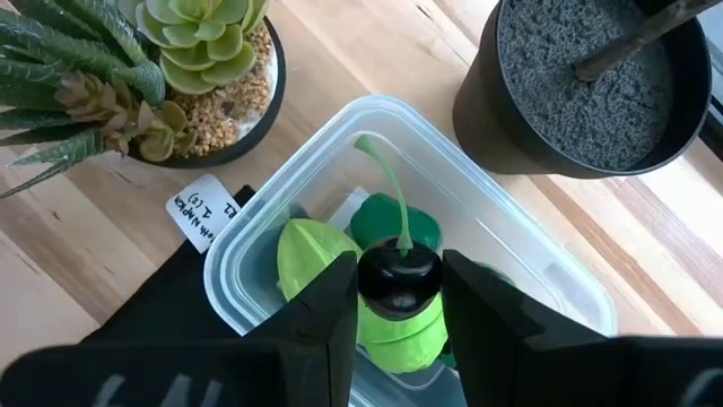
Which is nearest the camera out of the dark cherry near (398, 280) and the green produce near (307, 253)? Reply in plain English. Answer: Comparing the dark cherry near (398, 280) and the green produce near (307, 253), the smaller distance from the camera belongs to the dark cherry.
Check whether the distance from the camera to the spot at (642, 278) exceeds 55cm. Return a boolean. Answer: false
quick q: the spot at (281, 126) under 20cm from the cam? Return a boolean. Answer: false
